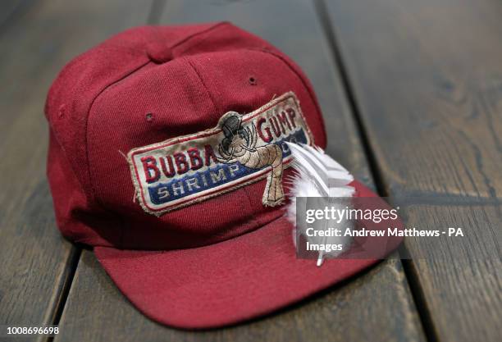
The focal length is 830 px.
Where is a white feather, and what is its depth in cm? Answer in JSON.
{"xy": [318, 185], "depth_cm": 52.9}
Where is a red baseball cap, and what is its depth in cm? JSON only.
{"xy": [188, 170], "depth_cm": 51.7}
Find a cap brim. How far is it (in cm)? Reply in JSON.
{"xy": [225, 276], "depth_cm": 50.1}
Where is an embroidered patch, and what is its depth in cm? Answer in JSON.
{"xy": [221, 157], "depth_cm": 52.3}
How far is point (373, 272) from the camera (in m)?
0.51
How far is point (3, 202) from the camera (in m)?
0.62
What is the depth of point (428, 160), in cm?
61.4
